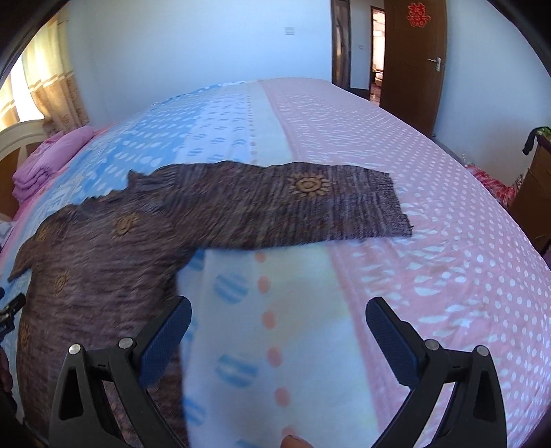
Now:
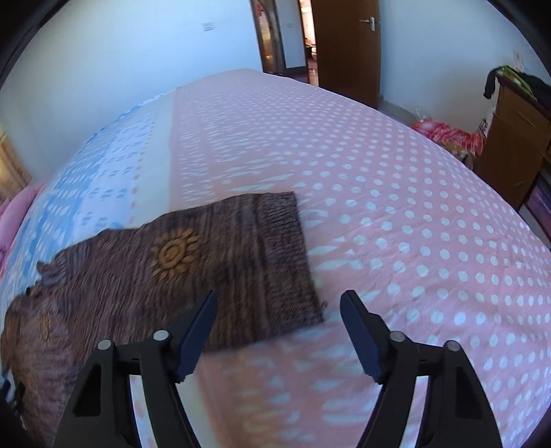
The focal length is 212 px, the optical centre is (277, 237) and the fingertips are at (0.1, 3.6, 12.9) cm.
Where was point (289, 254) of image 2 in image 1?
[390, 201]
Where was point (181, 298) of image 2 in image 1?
[323, 207]
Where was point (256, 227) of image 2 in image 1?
[368, 184]
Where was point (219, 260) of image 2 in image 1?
[351, 193]
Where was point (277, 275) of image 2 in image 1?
[386, 207]
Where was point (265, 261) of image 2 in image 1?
[378, 199]
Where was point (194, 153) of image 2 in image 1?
[306, 133]
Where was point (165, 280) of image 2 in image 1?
[306, 197]
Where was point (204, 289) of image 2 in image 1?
[342, 205]
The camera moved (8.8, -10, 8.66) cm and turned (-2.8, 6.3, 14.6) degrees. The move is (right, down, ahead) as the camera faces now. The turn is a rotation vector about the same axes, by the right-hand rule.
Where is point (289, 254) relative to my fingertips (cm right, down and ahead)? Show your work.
Same point in image 1: (390, 201)
Lens distortion: too large to triangulate
Estimated depth ≈ 15.7 cm
Right of the camera = (x - centre x) × depth / focal length = (289 - 277) × 15.7 / 212 = 0.9 cm
Down from the camera = (y - centre y) × depth / focal length = (254 - 237) × 15.7 / 212 = 1.3 cm
From the fingertips = (right, down, depth) - fingertips = (0.9, 1.3, 15.7) - (0.1, 3.6, 12.9) = (0.8, -2.3, 2.8) cm
Is that point where the fingertips would close? no
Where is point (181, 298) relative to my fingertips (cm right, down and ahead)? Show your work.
Same point in image 1: (323, 207)
Lens distortion: too large to triangulate
Estimated depth ≈ 14.8 cm
Right of the camera ≈ -7.5 cm
Down from the camera ≈ 4.7 cm
From the fingertips = (right, down, depth) - fingertips = (-7.5, 4.7, 14.8) - (0.1, 3.6, 12.9) = (-7.6, 1.1, 1.9) cm
Is that point where the fingertips would close? no
